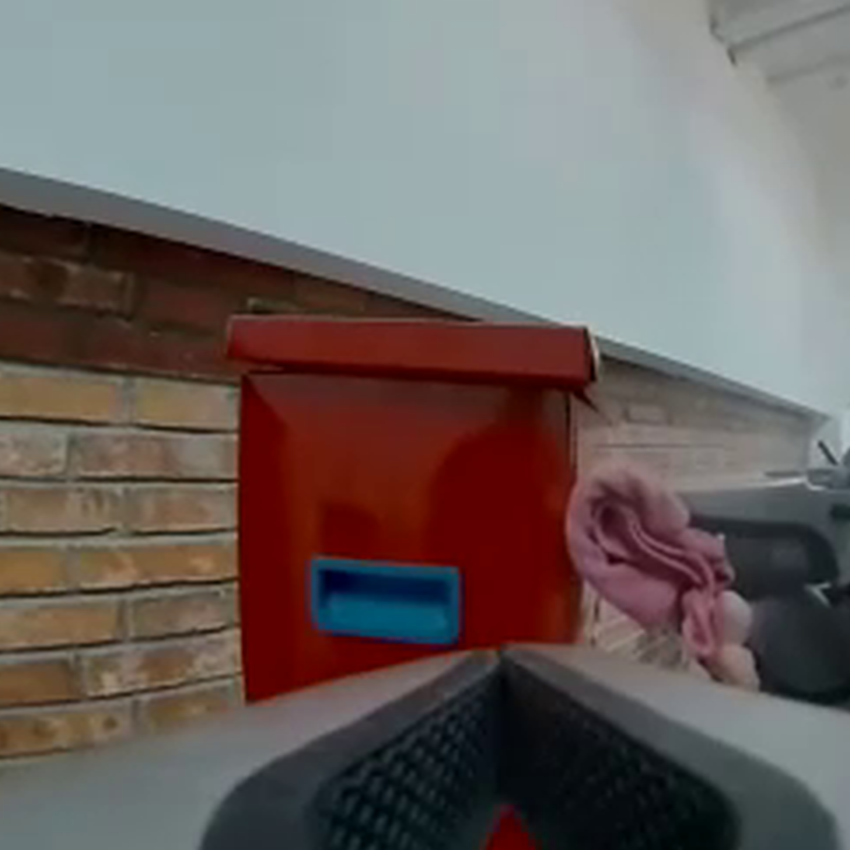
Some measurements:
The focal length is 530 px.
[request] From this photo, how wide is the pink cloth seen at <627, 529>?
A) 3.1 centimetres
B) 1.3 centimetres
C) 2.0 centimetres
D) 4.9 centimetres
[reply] D
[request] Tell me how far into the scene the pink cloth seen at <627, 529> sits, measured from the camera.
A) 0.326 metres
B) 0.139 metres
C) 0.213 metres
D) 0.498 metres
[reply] C
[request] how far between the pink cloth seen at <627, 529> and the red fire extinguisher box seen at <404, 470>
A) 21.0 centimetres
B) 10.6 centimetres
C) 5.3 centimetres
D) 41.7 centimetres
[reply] B
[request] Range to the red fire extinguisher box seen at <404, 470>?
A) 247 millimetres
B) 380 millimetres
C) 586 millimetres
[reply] A
